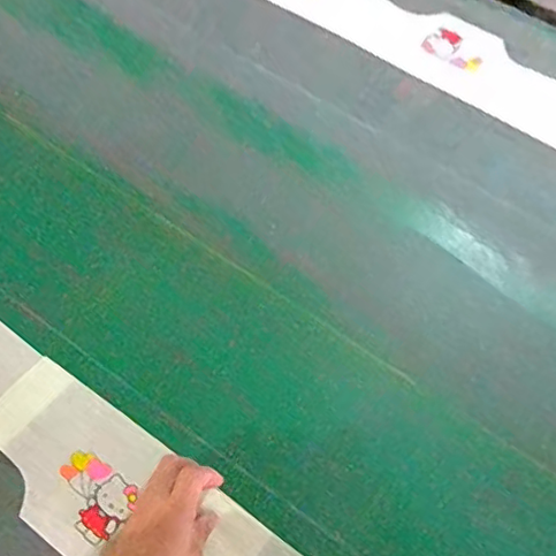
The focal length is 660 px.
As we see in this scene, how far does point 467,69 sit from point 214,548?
28.00 inches

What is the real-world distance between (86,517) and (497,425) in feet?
1.794

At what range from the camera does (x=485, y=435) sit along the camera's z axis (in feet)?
2.798

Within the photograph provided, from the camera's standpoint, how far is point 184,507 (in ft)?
1.633

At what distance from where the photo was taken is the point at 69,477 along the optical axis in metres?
0.570

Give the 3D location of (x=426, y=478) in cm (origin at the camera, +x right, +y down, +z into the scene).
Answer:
(19.6, 26.7, 85.6)

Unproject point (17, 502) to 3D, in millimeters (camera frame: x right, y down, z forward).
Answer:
(-236, 202, 546)

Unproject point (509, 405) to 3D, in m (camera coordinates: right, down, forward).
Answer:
(0.291, 0.168, 0.852)

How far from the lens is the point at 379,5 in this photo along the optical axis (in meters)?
1.023

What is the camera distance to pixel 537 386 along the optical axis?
844mm

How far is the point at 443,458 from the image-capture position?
0.856 m

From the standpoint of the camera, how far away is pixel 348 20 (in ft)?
3.252

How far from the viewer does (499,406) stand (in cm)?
85.8

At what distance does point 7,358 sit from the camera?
2.086 feet

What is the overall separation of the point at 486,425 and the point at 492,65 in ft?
1.548
